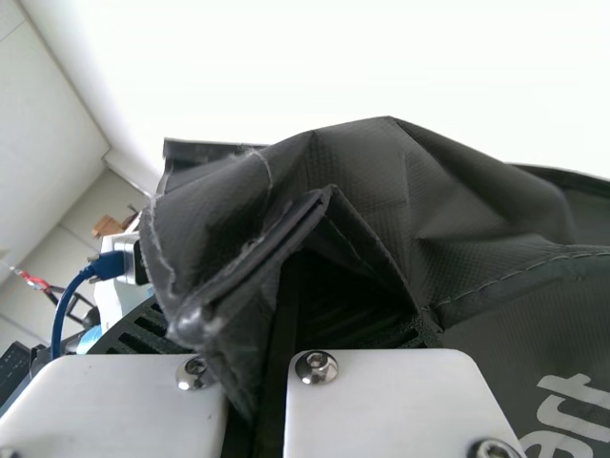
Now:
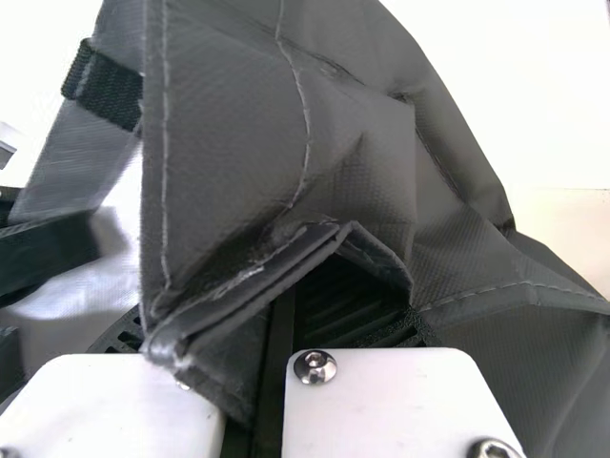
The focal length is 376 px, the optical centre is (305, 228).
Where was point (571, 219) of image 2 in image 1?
out of view
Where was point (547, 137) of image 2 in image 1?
out of view
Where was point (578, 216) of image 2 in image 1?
out of view
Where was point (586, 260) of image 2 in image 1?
out of view
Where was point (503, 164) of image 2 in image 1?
out of view
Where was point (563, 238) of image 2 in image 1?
out of view
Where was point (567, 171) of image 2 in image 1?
out of view
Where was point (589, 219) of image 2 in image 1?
out of view
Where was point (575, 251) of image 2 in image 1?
out of view
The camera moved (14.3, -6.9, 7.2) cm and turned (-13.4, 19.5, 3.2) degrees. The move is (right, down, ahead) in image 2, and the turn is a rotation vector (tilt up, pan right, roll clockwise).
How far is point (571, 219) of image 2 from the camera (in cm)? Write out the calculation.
Match in image 1: out of view, so can't triangulate
Estimated depth ≈ 35.7 cm
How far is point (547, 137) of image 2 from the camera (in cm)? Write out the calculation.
Match in image 1: out of view, so can't triangulate
Estimated depth ≈ 32.8 cm
